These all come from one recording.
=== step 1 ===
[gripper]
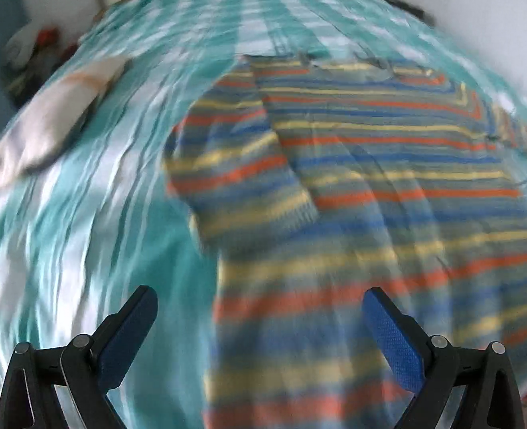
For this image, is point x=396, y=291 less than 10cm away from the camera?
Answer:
No.
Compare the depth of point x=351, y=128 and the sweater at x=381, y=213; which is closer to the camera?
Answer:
sweater at x=381, y=213
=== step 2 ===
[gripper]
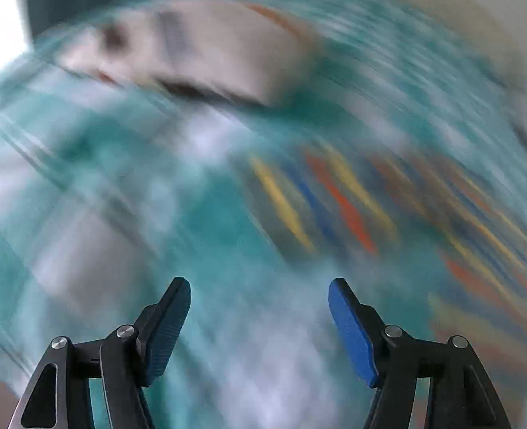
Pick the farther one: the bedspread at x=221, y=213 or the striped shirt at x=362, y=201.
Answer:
striped shirt
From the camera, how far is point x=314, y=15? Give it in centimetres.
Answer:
67.5
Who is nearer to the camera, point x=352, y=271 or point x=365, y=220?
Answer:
point x=352, y=271
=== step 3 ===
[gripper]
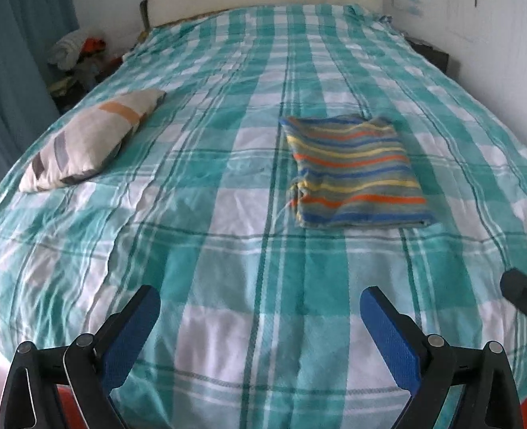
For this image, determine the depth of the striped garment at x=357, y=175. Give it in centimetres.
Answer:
29.6
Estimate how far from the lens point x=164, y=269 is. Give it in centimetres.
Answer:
25.3
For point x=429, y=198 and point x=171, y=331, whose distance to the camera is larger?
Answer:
point x=429, y=198
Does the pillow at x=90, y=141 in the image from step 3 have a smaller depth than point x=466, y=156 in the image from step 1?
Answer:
No.
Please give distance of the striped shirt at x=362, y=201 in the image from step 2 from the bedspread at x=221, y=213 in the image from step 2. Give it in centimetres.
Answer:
14.2
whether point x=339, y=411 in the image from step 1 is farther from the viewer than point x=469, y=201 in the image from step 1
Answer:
No.
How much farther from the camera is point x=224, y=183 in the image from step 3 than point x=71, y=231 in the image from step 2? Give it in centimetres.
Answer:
17.9
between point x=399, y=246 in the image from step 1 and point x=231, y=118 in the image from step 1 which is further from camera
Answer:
point x=231, y=118 in the image from step 1
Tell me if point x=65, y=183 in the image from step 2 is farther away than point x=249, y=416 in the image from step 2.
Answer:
Yes.
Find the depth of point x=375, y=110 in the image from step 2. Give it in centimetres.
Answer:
35.5
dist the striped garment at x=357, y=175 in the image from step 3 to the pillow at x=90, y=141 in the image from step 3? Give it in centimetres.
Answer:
50.1
